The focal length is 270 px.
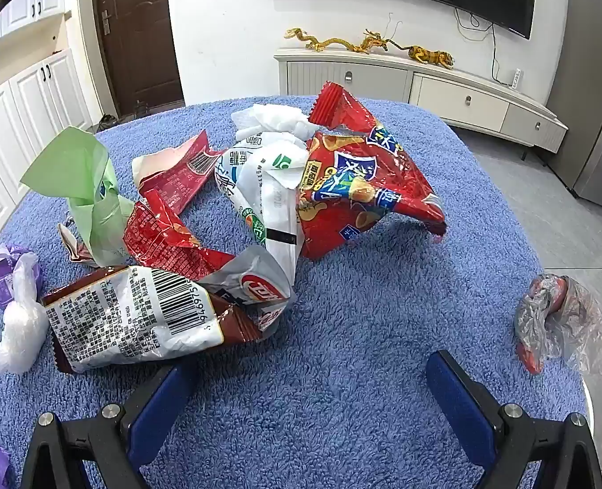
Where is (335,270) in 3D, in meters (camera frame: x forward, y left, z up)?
(0.114, -0.015, -0.011)

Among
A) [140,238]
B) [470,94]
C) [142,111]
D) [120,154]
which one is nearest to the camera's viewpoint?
[140,238]

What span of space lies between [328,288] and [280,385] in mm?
43

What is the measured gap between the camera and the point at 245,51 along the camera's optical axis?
3.947 feet

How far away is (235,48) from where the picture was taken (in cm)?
118.8

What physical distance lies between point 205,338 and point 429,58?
1575mm

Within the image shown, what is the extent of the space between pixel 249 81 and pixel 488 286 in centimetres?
161.3

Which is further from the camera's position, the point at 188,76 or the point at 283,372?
the point at 188,76

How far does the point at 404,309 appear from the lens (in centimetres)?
10.0

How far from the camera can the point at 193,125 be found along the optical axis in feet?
0.772

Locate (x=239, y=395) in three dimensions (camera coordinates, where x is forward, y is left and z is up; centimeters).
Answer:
(8.2, 2.2, -5.1)

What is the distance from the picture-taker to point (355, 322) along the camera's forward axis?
0.098 m

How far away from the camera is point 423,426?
0.070 metres

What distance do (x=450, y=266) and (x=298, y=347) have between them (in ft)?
0.255

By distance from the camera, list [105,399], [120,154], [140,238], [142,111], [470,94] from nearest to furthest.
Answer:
[105,399]
[140,238]
[120,154]
[470,94]
[142,111]

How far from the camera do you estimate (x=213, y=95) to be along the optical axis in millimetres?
1397

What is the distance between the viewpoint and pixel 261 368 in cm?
8.8

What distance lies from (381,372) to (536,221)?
50.89 inches

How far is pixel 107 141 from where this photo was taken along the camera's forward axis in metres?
0.253

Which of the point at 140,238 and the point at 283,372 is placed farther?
the point at 140,238

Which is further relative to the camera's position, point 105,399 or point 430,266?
point 430,266

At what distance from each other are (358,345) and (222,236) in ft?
0.270

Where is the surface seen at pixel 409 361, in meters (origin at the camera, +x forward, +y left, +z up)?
(0.087, -0.039, -0.042)
